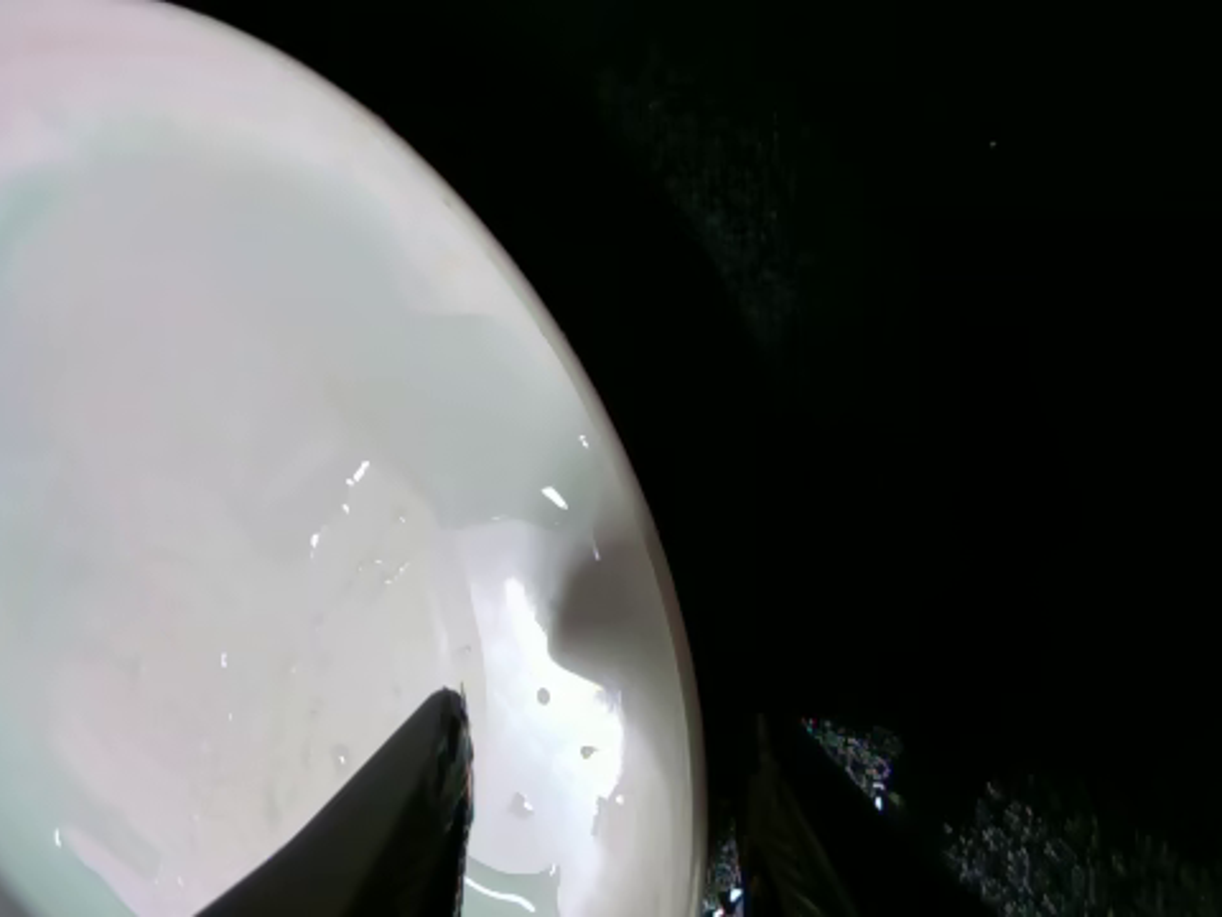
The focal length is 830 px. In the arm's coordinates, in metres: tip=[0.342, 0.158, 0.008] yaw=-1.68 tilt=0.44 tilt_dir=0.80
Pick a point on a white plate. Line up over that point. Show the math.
White plate: at (212, 497)
Spot straight below the gripper: (604, 730)
Gap right in the picture ≈ -0.063 m
Gap up in the picture ≈ 0.023 m
Picture right, in the arm's axes = (cos(yaw), sin(yaw)) = (cos(-1.68), sin(-1.68)) = (-0.109, -0.994)
Picture up, in the arm's axes = (-sin(yaw), cos(yaw)) = (0.994, -0.109)
Move = gap right × picture right + gap up × picture up = -0.063 × (-0.109, -0.994) + 0.023 × (0.994, -0.109) = (0.030, 0.060) m
Target = tip + move = (0.342, 0.158) + (0.030, 0.060) = (0.372, 0.218) m
Distance to move = √(0.030² + 0.060²) = 0.067 m
Lined up to begin with (within 0.02 m)? 0.067 ≥ 0.02, so no
